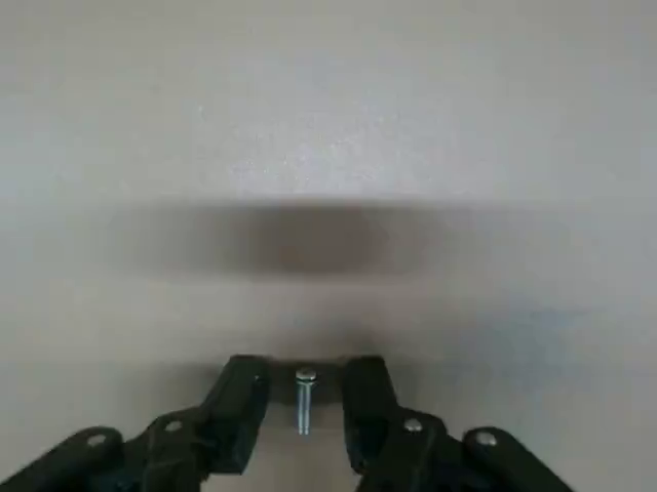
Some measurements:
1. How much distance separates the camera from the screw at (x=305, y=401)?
15.7 centimeters
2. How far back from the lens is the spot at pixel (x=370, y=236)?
15.7 centimeters
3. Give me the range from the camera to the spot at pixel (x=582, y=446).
16.5 centimeters
